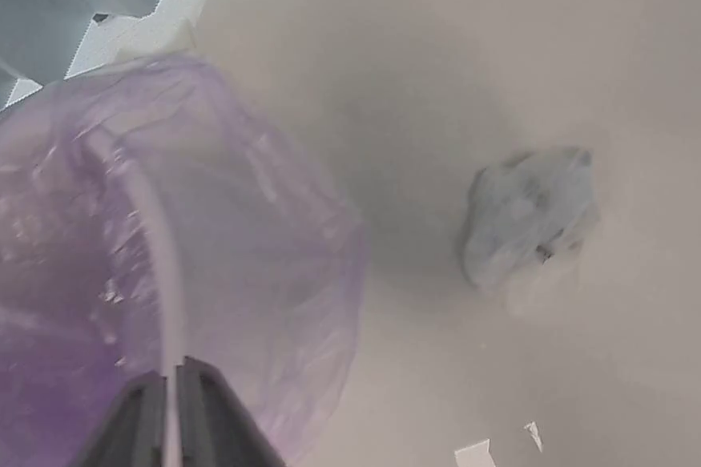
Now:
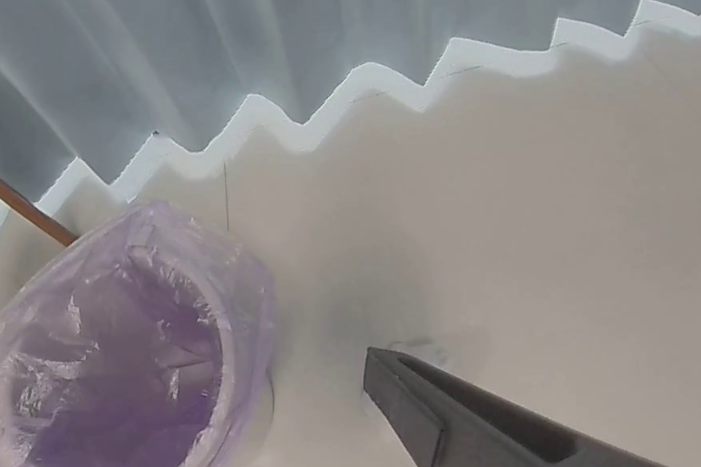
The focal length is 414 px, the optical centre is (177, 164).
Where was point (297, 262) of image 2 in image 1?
[313, 104]
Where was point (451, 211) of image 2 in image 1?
out of view
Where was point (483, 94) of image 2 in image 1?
out of view
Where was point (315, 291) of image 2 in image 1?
[348, 134]
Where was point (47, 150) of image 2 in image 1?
out of view
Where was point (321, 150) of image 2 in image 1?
out of view
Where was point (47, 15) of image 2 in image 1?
out of view
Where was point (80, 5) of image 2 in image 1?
out of view
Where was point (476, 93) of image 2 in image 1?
out of view
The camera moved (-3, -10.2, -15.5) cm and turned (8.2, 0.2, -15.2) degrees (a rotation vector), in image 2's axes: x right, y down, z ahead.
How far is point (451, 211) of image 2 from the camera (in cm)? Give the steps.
Same point in image 1: out of view, so can't triangulate
Depth by eye: about 50.5 cm
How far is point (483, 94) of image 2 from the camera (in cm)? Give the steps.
Same point in image 1: out of view, so can't triangulate
Depth by eye: about 58.8 cm
